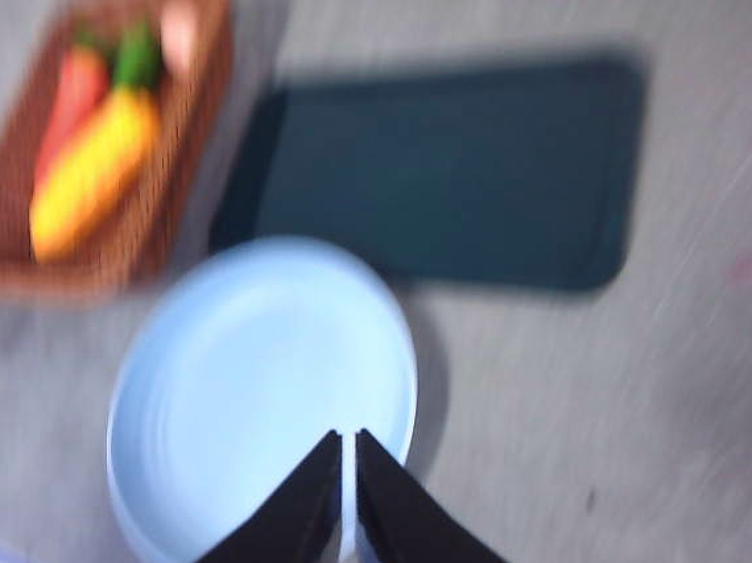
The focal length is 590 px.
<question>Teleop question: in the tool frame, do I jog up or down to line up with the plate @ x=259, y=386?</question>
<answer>Down.</answer>
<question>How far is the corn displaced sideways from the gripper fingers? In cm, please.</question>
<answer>19.0 cm left.</answer>
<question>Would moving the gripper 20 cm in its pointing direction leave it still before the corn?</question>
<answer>Yes.</answer>
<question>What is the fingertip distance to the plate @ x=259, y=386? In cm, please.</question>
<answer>25.1 cm.</answer>
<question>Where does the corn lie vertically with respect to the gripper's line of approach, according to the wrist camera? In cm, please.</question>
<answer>0.4 cm up.</answer>
